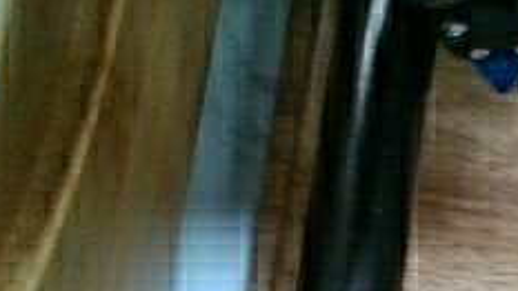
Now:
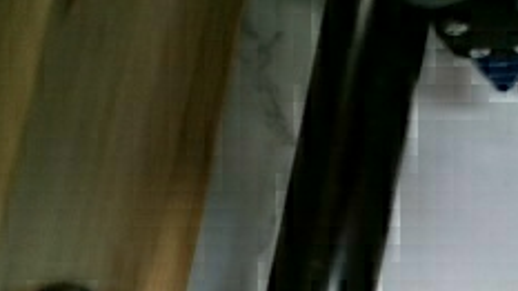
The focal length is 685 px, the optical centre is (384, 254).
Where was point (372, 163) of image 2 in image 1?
moved
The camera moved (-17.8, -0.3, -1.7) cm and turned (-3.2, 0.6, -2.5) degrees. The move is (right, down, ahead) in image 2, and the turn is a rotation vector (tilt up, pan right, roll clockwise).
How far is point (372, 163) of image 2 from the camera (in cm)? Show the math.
Match in image 1: it moved, so can't triangulate
Depth ≈ 11.8 cm
